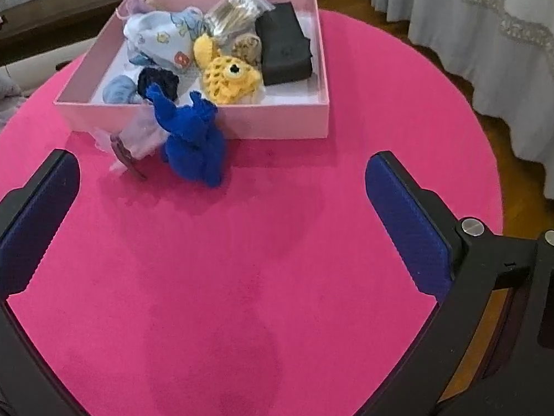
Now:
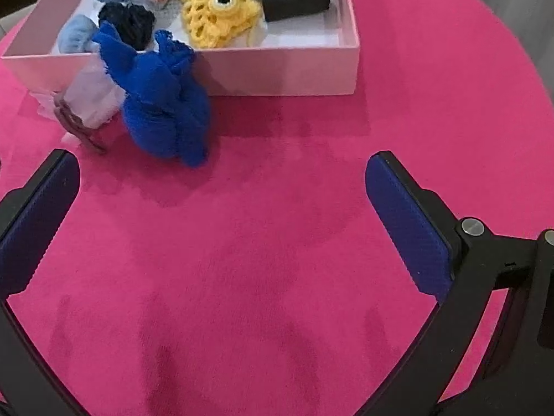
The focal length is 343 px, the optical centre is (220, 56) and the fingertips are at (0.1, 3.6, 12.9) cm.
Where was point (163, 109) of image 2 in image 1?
[196, 145]
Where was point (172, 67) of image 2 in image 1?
[203, 117]
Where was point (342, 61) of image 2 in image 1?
[319, 114]
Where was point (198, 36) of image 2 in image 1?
[215, 95]
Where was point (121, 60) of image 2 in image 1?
[167, 111]
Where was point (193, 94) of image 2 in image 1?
[215, 136]
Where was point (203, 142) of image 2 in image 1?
[220, 170]
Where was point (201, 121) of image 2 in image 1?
[219, 155]
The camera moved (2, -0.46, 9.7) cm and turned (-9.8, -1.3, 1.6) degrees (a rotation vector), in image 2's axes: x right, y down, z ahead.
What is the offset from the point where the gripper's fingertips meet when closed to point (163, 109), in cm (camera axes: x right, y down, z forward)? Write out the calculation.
In image 1: (196, 145)
Lens distortion: small
Without the rotation = (196, 145) rotated by (9.8, 1.3, -1.6) degrees = (206, 85)
Parallax in x = 206 − 163 = 43 px
Pixels from centre = 206 − 220 = -14 px
Depth = (focal length × move right − pixels from centre × move ahead) / parallax = (343 × 2 − (-14) × 9.7) / 43 = (686 − (-135.8)) / 43 = 821.8 / 43 = 19.1 cm
Right of the camera = (x − centre x) × depth / focal length = (163 − 220) × 19.1 / 343 = -3.2 cm
Down from the camera = (y − centre y) × depth / focal length = (109 − 56) × 19.1 / 343 = 3.0 cm
Offset = (right, down, depth) − fingertips = (-3.2, 3.0, 19.1) − (0.1, 3.6, 12.9) = (-3.3, -0.6, 6.2) cm
Would the fingertips close on that exact spot? no
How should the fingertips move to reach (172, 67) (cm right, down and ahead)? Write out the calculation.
In image 1: (203, 117)
Lens distortion: small
Without the rotation = (203, 117) rotated by (9.8, 1.3, -1.6) degrees = (212, 58)
Parallax in x = 212 − 172 = 40 px
Pixels from centre = 212 − 220 = -8 px
Depth = (focal length × move right − pixels from centre × move ahead) / parallax = (343 × 2 − (-8) × 9.7) / 40 = (686 − (-77.6)) / 40 = 763.6 / 40 = 19.1 cm
Right of the camera = (x − centre x) × depth / focal length = (172 − 220) × 19.1 / 343 = -2.7 cm
Down from the camera = (y − centre y) × depth / focal length = (67 − 56) × 19.1 / 343 = 0.6 cm
Offset = (right, down, depth) − fingertips = (-2.7, 0.6, 19.1) − (0.1, 3.6, 12.9) = (-2.8, -3.0, 6.2) cm
Would the fingertips close on that exact spot? no
